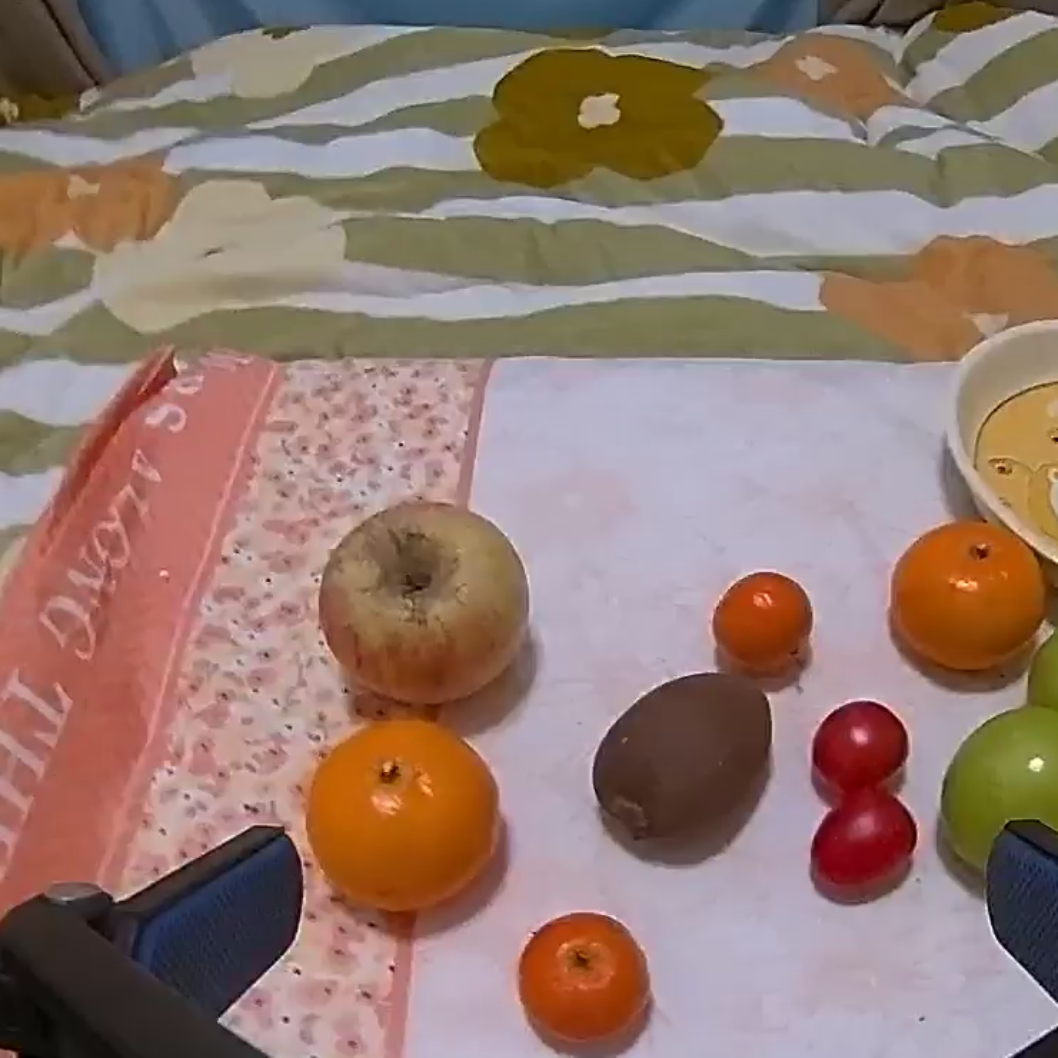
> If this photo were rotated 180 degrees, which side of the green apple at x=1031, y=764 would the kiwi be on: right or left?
right
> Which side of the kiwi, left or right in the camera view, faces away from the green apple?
left
